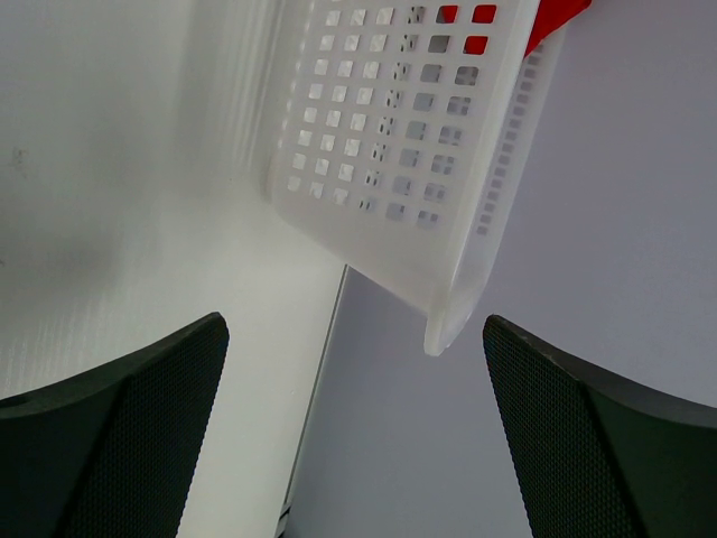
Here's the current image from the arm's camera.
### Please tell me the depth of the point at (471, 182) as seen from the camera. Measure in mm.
roughly 145 mm

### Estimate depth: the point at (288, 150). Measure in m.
roughly 0.202 m

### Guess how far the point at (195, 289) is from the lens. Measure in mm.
roughly 194 mm

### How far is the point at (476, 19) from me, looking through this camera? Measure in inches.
roughly 5.9 in

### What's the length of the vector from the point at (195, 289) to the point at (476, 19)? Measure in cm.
roughly 15.4 cm

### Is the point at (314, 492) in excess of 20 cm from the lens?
yes

